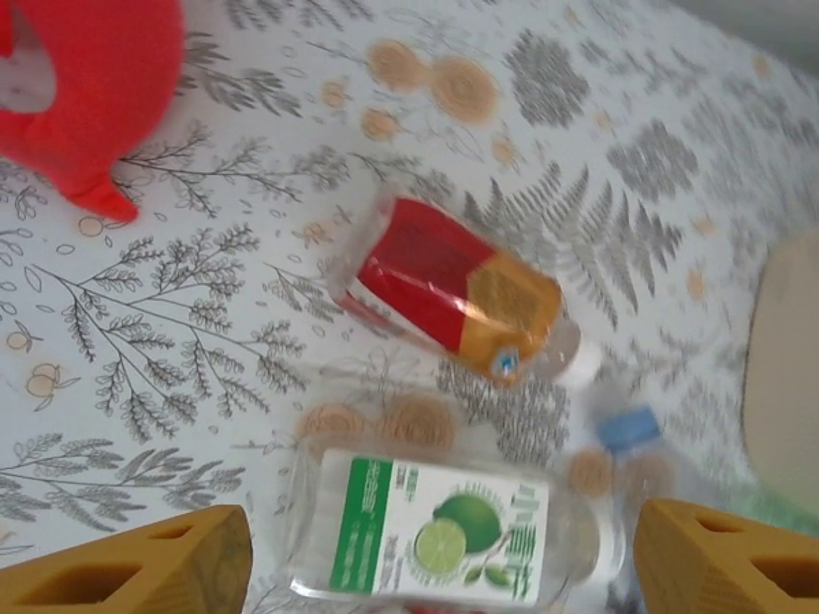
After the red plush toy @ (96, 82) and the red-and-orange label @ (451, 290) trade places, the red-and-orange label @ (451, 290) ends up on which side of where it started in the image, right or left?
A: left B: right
A
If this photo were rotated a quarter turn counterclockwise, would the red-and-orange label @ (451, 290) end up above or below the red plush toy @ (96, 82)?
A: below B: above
B
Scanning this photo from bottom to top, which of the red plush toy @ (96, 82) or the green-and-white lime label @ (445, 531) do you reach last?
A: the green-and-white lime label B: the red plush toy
B
